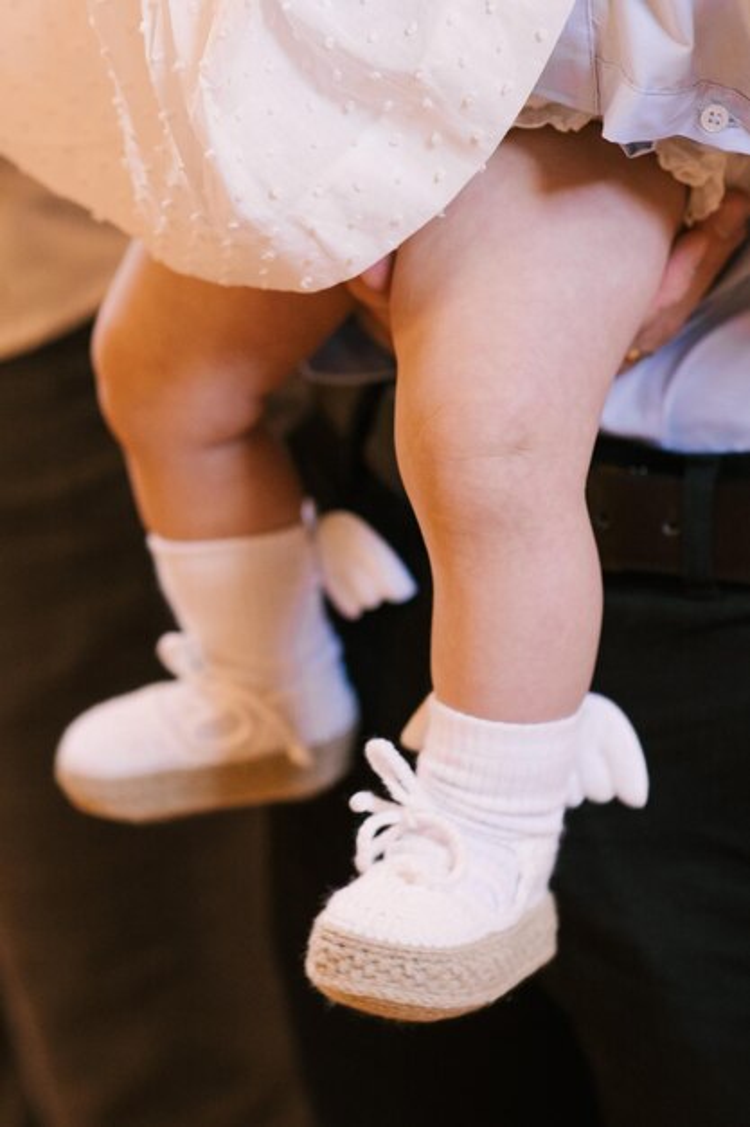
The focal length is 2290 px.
(1) How much is the width of the white sock at pixel (261, 620)?
Solution: 5.7 centimetres.
(2) Say the depth of the white shoe with laces at pixel (457, 886).
Solution: 72.8 centimetres.
(3) Of the white baby shoe at pixel (240, 677) and the shoe bow at pixel (405, 823), which is a longer way from the camera?
Solution: The white baby shoe.
